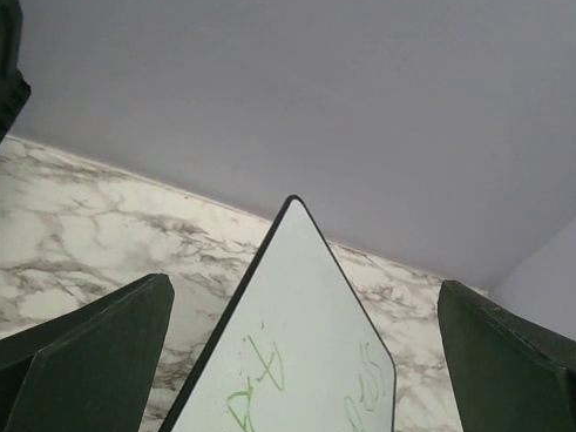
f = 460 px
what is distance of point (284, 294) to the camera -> The camera is 0.430 m from point (284, 294).
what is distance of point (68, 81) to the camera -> The camera is 0.601 m from point (68, 81).
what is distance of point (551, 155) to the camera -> The camera is 0.782 m from point (551, 155).
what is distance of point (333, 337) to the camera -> The camera is 0.489 m from point (333, 337).
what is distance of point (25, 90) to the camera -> The camera is 0.531 m from point (25, 90).
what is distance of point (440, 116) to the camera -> The camera is 0.702 m from point (440, 116).
